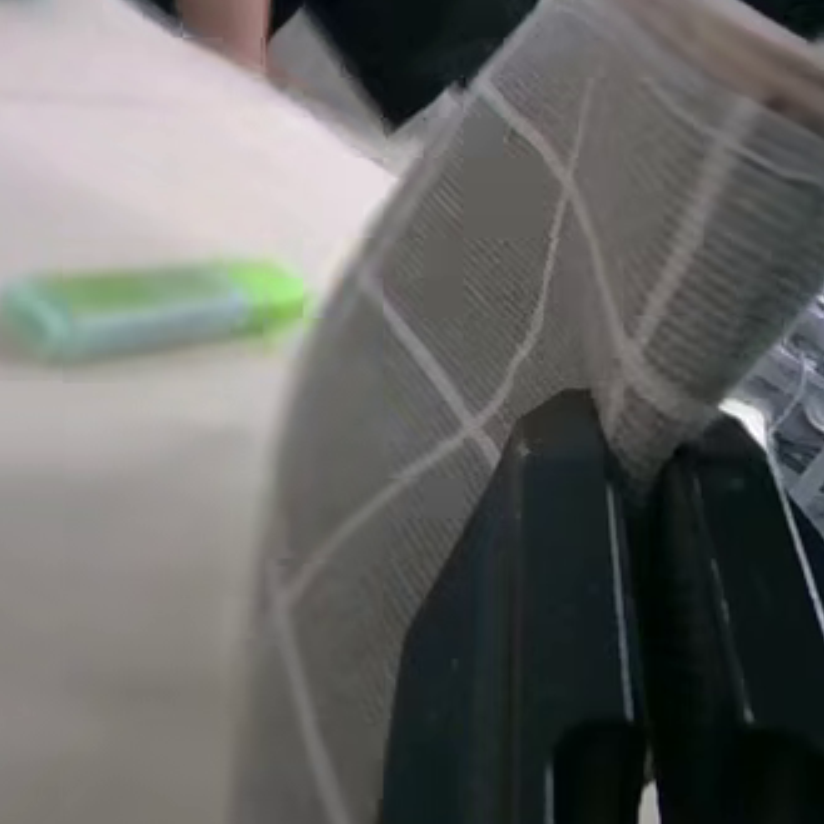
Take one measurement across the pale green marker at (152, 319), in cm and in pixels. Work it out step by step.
Real span ≈ 2.4 cm
Edges: (149, 268), (155, 351)
Apparent span = √((155 − 149)² + (351 − 268)²) = 83 px
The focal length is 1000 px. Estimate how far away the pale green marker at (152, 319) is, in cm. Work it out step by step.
Distance from the camera = focal length × real span / apparent span = 1000 × 2.4 / 83 = 28.9 cm
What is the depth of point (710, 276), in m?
0.075
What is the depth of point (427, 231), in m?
0.153
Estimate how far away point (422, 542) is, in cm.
11.3
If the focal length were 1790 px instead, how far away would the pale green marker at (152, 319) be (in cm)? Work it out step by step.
Distance from the camera = focal length × real span / apparent span = 1790 × 2.4 / 83 = 51.8 cm
